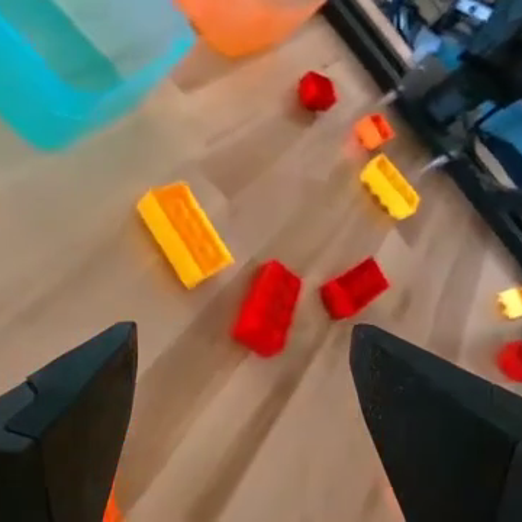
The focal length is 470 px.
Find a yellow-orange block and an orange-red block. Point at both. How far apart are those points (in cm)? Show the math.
Yellow-orange block: pixel (176, 219), depth: about 30.7 cm
Orange-red block: pixel (267, 312), depth: about 31.7 cm
Gap across the image: about 8.6 cm
Depth gap = 31.7 - 30.7 = 1.0 cm
Total distance = sqrt(gap across the image^2 + depth gap^2) = sqrt(8.6^2 + 1.0^2) = 8.7 cm
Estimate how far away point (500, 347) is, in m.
0.522
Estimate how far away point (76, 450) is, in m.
0.068
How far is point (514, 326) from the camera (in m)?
0.559
